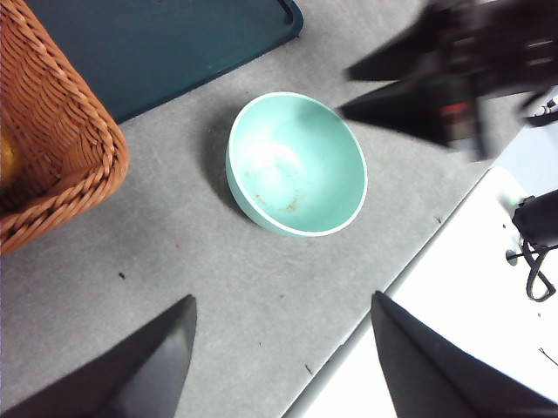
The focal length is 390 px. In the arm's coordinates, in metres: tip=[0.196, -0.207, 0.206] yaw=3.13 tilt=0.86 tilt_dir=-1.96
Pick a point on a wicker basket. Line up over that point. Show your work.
Wicker basket: pixel (72, 147)
Going straight down, the gripper lands at: (185, 351)
Offset right in the image: about -0.091 m
Offset up in the image: about 0.119 m
Image right, in the arm's axes = (cos(yaw), sin(yaw)) = (cos(3.13), sin(3.13)) = (-1.000, 0.012)
Image up, in the arm's axes = (-sin(yaw), cos(yaw)) = (-0.012, -1.000)
Move = offset right * image right + offset up * image up = -0.091 * (-1.000, 0.012) + 0.119 * (-0.012, -1.000) = (0.090, -0.120) m
Goal = tip + move = (0.196, -0.207) + (0.090, -0.120) = (0.286, -0.327) m
Length of the move = sqrt(0.090^2 + (-0.120)^2) = 0.150 m
Lined up before moving (within 0.02 m)? 0.150 >= 0.02, so no
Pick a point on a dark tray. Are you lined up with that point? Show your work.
Dark tray: pixel (142, 52)
Going straight down, the gripper lands at: (185, 351)
Offset right in the image: about -0.062 m
Offset up in the image: about 0.234 m
Image right, in the arm's axes = (cos(yaw), sin(yaw)) = (cos(3.13), sin(3.13)) = (-1.000, 0.012)
Image up, in the arm's axes = (-sin(yaw), cos(yaw)) = (-0.012, -1.000)
Move = offset right * image right + offset up * image up = -0.062 * (-1.000, 0.012) + 0.234 * (-0.012, -1.000) = (0.059, -0.235) m
Goal = tip + move = (0.196, -0.207) + (0.059, -0.235) = (0.255, -0.442) m
Length of the move = sqrt(0.059^2 + (-0.235)^2) = 0.242 m
Lined up (within 0.02 m)? 0.242 >= 0.02, so no
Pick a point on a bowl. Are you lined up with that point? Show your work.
Bowl: pixel (297, 178)
Going straight down, the gripper lands at: (185, 351)
Offset right in the image: about 0.086 m
Offset up in the image: about 0.153 m
Image right, in the arm's axes = (cos(yaw), sin(yaw)) = (cos(3.13), sin(3.13)) = (-1.000, 0.012)
Image up, in the arm's axes = (-sin(yaw), cos(yaw)) = (-0.012, -1.000)
Move = offset right * image right + offset up * image up = 0.086 * (-1.000, 0.012) + 0.153 * (-0.012, -1.000) = (-0.088, -0.152) m
Goal = tip + move = (0.196, -0.207) + (-0.088, -0.152) = (0.108, -0.359) m
Length of the move = sqrt((-0.088)^2 + (-0.152)^2) = 0.176 m
Lined up (within 0.02 m)? 0.176 >= 0.02, so no
